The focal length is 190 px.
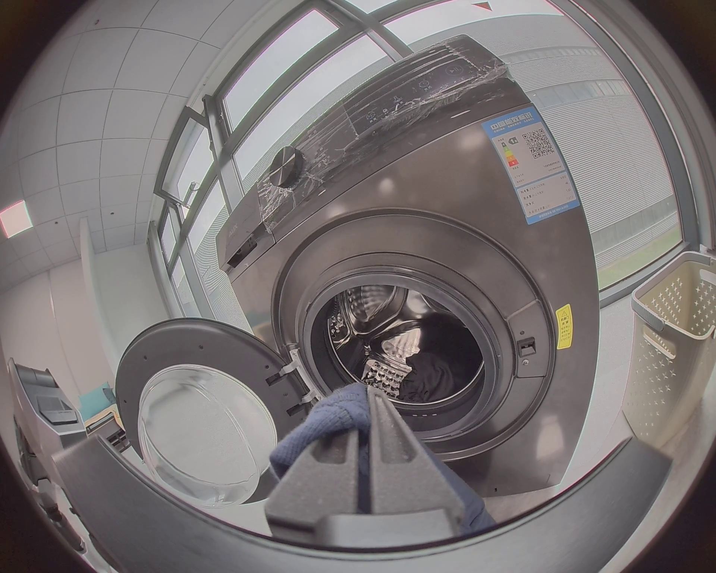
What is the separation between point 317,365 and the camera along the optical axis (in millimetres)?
348

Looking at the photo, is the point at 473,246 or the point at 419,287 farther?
the point at 419,287

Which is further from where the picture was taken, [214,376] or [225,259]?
[225,259]

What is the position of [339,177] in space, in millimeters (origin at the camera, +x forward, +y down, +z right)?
(211, -129, -23)

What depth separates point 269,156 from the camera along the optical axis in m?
1.18

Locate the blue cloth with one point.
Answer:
[327, 417]

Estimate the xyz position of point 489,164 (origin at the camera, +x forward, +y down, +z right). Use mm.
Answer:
(145, -116, 125)

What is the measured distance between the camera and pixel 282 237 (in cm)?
28.0

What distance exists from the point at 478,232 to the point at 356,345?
0.51 metres

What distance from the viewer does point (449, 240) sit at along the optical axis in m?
0.19

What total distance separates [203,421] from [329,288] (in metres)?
0.33

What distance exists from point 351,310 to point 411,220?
480 mm

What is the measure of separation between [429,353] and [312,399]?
0.931 ft

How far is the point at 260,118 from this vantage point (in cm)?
109.4

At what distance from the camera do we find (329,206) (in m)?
0.23

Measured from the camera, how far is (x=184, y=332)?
0.27 meters

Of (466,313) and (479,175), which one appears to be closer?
(479,175)

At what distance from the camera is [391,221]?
8.29 inches
